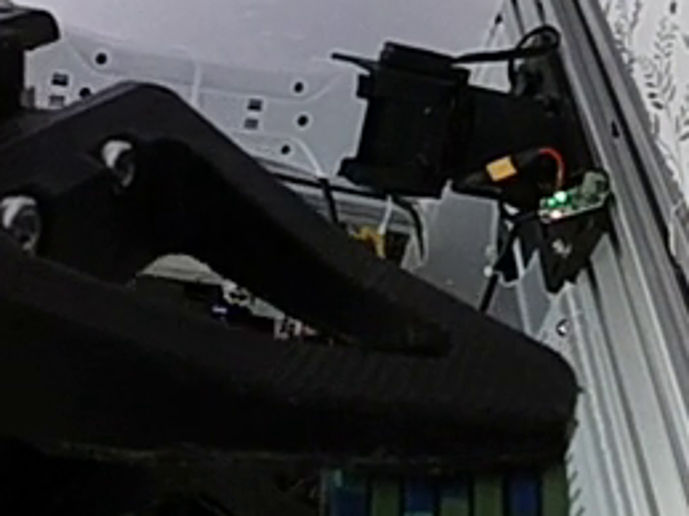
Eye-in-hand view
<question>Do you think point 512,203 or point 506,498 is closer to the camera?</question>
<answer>Point 506,498</answer>
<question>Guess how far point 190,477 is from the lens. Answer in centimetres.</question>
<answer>14.8cm</answer>
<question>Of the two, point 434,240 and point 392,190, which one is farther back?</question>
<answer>Point 434,240</answer>
